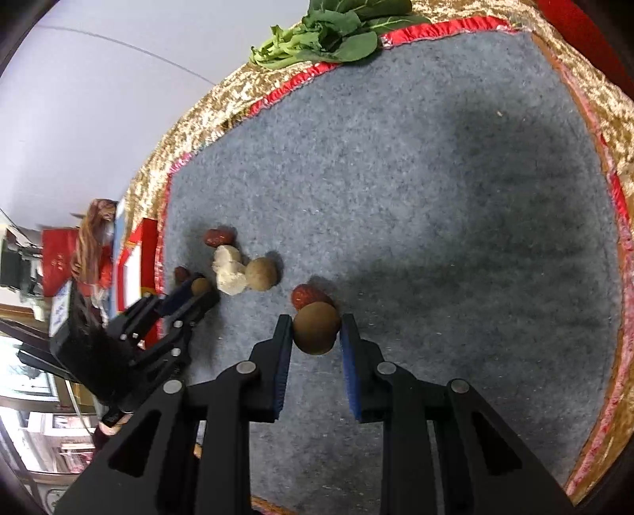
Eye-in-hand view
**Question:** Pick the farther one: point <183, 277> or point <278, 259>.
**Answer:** point <183, 277>

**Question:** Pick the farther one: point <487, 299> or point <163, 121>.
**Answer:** point <163, 121>

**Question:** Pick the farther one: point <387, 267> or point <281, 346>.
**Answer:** point <387, 267>

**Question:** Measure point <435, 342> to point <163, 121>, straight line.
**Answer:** 0.493 m

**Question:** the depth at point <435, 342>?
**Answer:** 0.101 m

